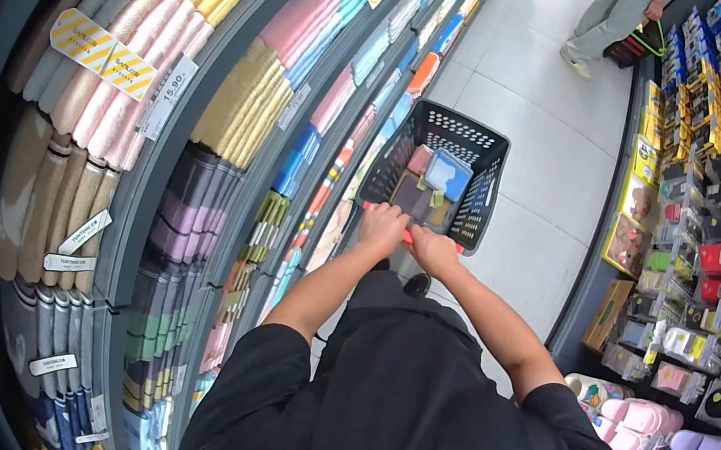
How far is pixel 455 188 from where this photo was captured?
137.0 centimetres

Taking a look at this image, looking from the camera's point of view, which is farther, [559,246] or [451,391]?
[559,246]

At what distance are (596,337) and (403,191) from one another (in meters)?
1.302

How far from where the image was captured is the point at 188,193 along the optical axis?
438 mm

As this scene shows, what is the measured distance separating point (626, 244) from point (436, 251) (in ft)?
5.116

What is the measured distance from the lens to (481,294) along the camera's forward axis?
46.2 centimetres

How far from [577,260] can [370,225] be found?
153.1 centimetres

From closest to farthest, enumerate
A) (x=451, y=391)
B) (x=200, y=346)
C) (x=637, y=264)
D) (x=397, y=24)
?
(x=451, y=391)
(x=200, y=346)
(x=397, y=24)
(x=637, y=264)

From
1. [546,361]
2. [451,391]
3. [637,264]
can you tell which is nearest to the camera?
[451,391]

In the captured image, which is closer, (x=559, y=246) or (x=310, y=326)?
(x=310, y=326)

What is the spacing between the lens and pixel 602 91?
157.8 cm

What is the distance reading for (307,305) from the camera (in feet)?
1.357

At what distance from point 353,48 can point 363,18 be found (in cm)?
7.7

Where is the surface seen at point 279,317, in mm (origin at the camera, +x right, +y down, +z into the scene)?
(-112, 123, 381)

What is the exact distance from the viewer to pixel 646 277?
0.957 metres

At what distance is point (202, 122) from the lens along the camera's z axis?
0.385 metres

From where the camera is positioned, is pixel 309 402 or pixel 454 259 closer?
pixel 309 402

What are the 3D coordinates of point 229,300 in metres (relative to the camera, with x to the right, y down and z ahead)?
(-0.365, 0.204, 0.750)

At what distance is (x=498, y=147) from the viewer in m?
1.033

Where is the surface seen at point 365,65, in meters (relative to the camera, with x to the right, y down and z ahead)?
(-0.001, -0.472, 0.802)

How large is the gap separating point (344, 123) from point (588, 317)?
1619mm

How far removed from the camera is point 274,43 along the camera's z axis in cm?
43.1

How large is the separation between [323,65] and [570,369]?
1759mm
